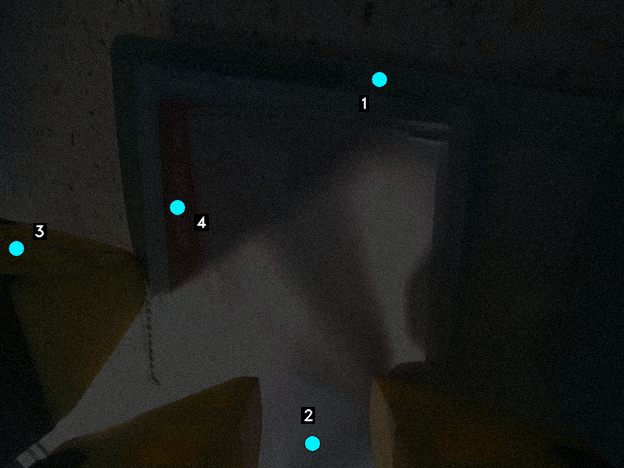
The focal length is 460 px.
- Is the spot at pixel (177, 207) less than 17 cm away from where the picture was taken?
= Yep
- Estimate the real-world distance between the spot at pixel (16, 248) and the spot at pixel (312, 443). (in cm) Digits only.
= 8.3
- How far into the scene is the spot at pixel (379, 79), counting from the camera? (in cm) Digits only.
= 7.8
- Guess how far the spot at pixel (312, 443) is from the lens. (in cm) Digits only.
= 10.9
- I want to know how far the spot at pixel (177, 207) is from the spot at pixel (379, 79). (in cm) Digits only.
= 5.5
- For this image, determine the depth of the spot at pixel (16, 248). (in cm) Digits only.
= 10.6
